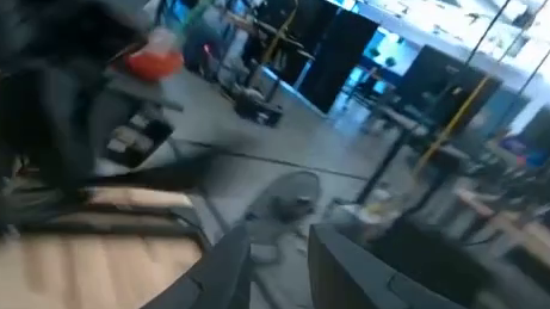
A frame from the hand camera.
Looking at this photo, what's the depth of the spot at pixel <418, 193>, in metres? Leave out the unit.
3.10
Looking at this photo, what's the depth of the spot at pixel <253, 4>, in metres? Leave out the unit.
5.24
Looking at this photo, what's the depth of the spot at pixel <372, 223>, in metres? Leave out the unit.
3.04
Looking at this photo, what's the depth of the spot at pixel <253, 143>, in metres? Leave out the unit.
3.97
Looking at this photo, what's the depth of the spot at pixel <513, 190>, in metres? Leave out the unit.
2.77
Looking at this photo, what's the depth of the spot at pixel <111, 109>, in metres? Leave out the unit.
0.25
How much is the distance from the spot at pixel <418, 193> to the spot at pixel <513, 190>, in metres? Leave out the unit.
0.63
